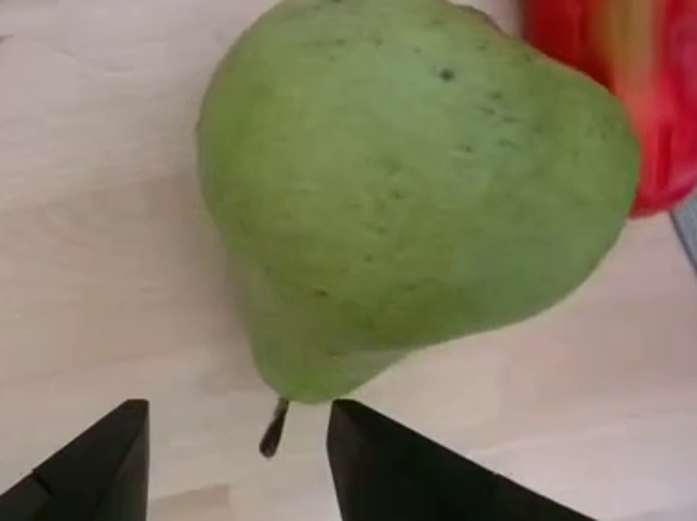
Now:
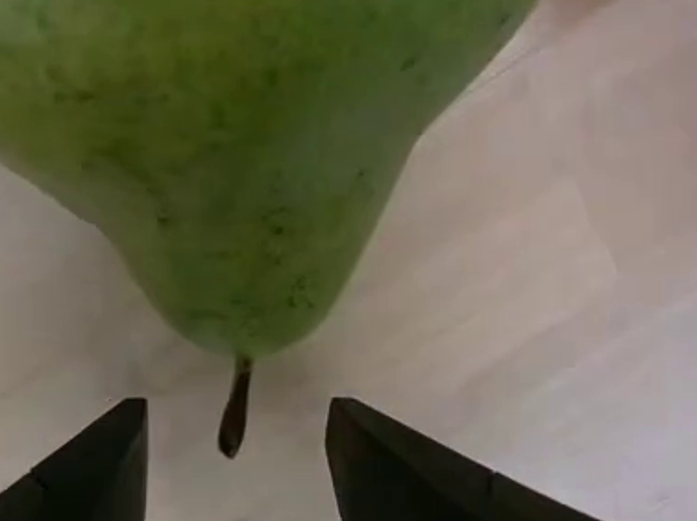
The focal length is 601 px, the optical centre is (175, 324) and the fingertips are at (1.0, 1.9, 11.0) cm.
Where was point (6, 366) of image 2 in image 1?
[117, 348]
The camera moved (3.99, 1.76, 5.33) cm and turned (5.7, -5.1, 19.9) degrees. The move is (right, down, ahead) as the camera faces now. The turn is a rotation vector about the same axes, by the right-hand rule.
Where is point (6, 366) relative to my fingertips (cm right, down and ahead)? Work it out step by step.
Match in image 1: (117, 348)
Lens distortion: small
Corrected for the turn = (117, 348) rotated by (-5.7, 5.1, -19.9) degrees = (191, 416)
Shift in x = 191 - 6 = 185 px
Pixels from centre = 191 - 175 = 16 px
Depth = (focal length * move right - pixels from centre * move ahead) / shift = (601 * 3.99 - 16 * 5.33) / 185 = (2397.99 - 85.28) / 185 = 2312.71 / 185 = 12.5 cm
Right of the camera = (x - centre x) * depth / focal length = (6 - 175) * 12.5 / 601 = -3.5 cm
Down from the camera = (y - centre y) * depth / focal length = (366 - 324) * 12.5 / 601 = 0.9 cm
Offset = (right, down, depth) - fingertips = (-3.5, 0.9, 12.5) - (1.0, 1.9, 11.0) = (-4.5, -1.0, 1.5) cm
Between the fingers? no
